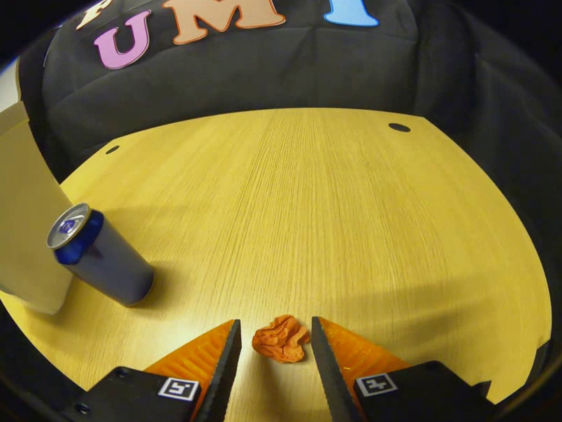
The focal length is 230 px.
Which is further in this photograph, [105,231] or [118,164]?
[118,164]

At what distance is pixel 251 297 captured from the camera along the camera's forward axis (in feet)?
0.56

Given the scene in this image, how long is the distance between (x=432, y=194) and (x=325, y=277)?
0.670 feet

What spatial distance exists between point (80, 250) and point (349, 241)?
22.1 centimetres

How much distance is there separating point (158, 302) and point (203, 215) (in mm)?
123

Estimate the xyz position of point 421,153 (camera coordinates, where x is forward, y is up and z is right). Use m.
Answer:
(0.354, 0.129, 0.254)

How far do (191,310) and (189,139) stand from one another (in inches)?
17.12

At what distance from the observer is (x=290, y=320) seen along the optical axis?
142mm

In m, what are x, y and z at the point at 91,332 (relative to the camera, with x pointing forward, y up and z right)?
(0.136, -0.126, -0.190)

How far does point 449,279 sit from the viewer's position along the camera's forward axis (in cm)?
16.3

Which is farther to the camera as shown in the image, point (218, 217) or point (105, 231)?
point (218, 217)

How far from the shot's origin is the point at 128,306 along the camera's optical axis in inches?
6.37

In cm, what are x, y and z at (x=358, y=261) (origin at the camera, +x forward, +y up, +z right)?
(19.0, -4.8, 6.9)

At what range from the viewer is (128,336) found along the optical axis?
0.14 meters

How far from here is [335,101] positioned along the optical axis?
63.4cm

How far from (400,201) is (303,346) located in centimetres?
21.2

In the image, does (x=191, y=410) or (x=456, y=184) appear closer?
(x=191, y=410)

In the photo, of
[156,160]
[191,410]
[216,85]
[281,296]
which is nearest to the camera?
[191,410]

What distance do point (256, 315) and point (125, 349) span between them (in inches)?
4.97

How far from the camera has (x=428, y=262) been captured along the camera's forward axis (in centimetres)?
18.1

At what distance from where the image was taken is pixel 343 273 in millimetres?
181

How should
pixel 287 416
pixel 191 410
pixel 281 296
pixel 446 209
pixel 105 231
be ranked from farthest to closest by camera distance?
pixel 446 209
pixel 281 296
pixel 105 231
pixel 287 416
pixel 191 410

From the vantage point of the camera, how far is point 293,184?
11.31 inches
